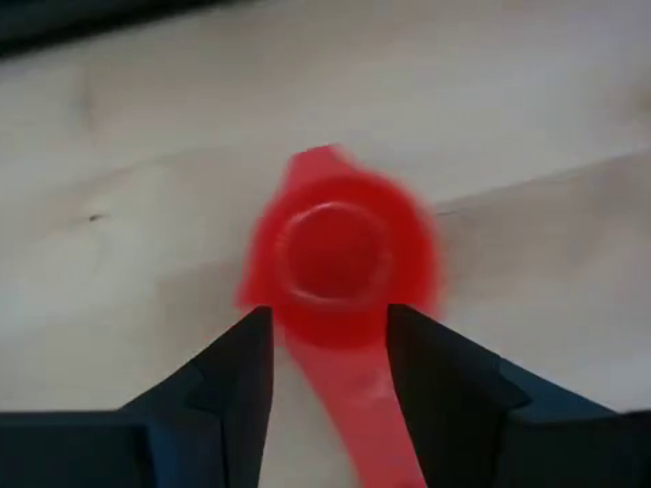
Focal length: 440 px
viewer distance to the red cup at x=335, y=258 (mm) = 153
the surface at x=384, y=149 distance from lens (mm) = 175
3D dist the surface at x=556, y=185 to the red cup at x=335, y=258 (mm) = 98
